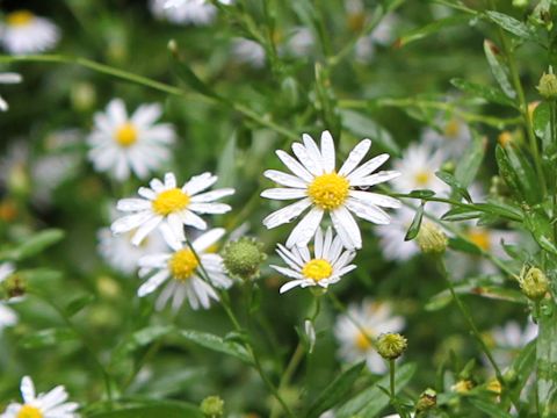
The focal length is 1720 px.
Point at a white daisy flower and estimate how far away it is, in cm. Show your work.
Pixel: (328, 191)
Edges: (261, 193), (397, 200)
Apparent span = √((397 − 261)² + (200 − 193)²) = 136 px
Real span ≈ 2.5 cm
Distance from the camera = focal length × real span / apparent span = 1720 × 2.5 / 136 = 31.6 cm
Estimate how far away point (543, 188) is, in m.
0.330
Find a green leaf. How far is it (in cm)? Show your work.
Pixel: (217, 344)
Edges: (180, 331), (251, 357)
Apparent span = √((251 − 180)² + (357 − 331)²) = 76 px
Real span ≈ 1.5 cm
Distance from the camera = focal length × real span / apparent span = 1720 × 1.5 / 76 = 33.9 cm
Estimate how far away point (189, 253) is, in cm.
35.3
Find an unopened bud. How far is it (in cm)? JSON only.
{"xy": [534, 283], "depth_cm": 30.4}
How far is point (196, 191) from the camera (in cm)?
33.4
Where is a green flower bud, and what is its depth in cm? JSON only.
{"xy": [244, 258], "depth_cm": 32.3}
